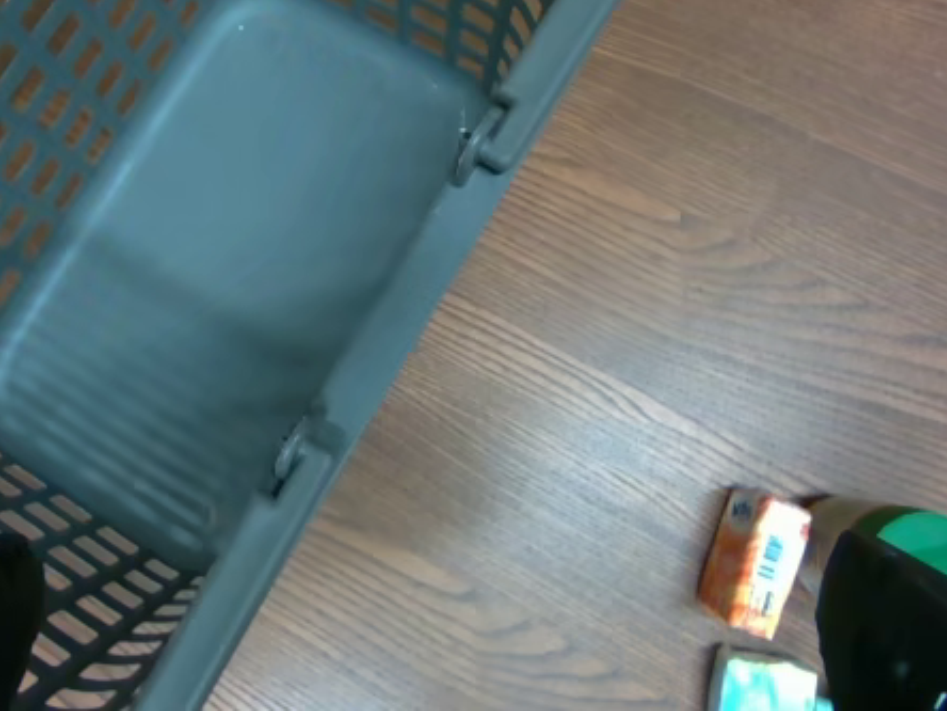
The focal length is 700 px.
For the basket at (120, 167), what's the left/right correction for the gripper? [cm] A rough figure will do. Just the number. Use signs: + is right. -20
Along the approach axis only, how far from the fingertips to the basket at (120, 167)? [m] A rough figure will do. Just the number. 0.39
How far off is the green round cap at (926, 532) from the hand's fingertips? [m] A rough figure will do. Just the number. 0.37
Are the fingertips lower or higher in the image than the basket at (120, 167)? lower
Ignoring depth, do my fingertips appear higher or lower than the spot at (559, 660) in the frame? higher
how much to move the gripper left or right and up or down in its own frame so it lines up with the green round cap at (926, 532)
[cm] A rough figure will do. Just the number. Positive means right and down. [26, 17]
